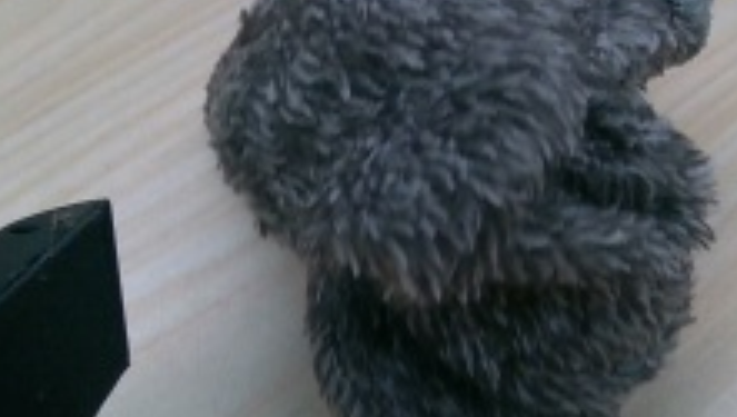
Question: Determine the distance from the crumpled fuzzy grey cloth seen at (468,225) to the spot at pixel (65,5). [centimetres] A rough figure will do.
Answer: 16 centimetres.

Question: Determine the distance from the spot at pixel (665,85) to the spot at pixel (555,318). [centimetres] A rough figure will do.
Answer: 11 centimetres.

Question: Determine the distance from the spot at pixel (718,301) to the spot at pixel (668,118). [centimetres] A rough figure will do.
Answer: 5 centimetres.

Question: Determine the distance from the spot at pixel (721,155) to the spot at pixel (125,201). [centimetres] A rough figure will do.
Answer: 15 centimetres.

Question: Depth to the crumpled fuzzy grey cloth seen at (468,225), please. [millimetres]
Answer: 90 millimetres.

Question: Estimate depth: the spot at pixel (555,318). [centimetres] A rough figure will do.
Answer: 10 centimetres.

